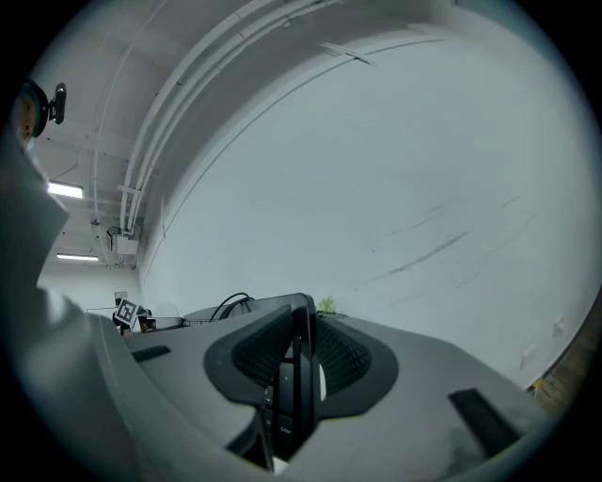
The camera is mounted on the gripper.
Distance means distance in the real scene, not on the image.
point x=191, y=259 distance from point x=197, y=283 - 8.6 inches
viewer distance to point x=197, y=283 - 37.3 inches
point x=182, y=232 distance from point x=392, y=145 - 66.1 inches
